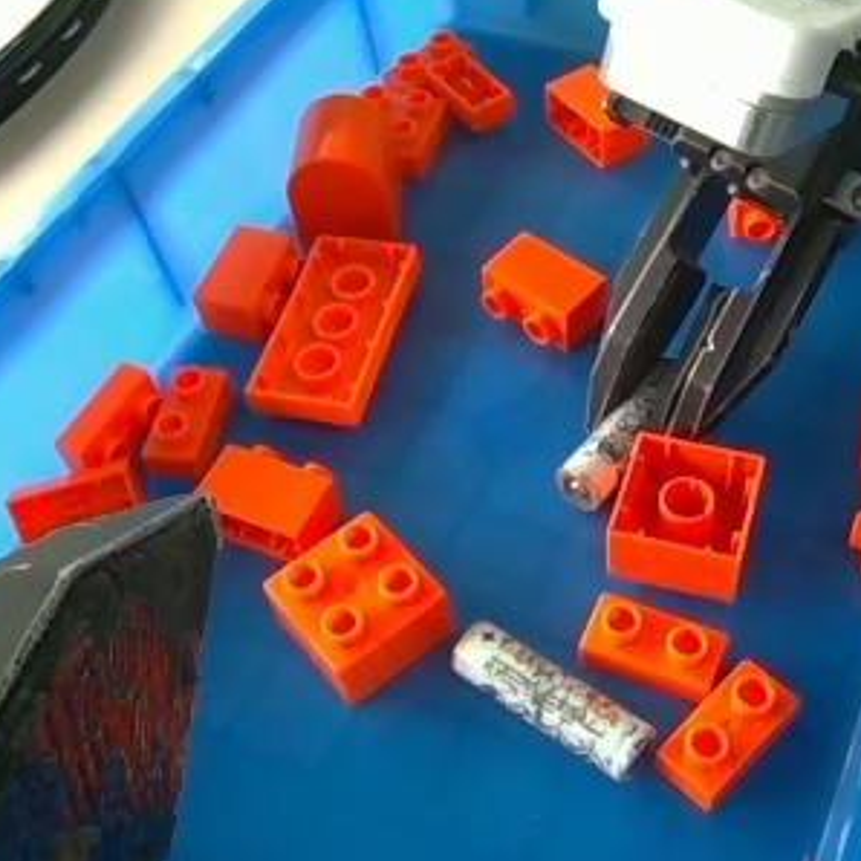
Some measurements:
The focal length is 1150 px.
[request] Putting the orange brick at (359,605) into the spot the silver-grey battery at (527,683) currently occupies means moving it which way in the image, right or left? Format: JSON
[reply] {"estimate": "right"}
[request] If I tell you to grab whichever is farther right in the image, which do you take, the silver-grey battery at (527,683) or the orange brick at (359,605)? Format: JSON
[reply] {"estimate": "the silver-grey battery"}
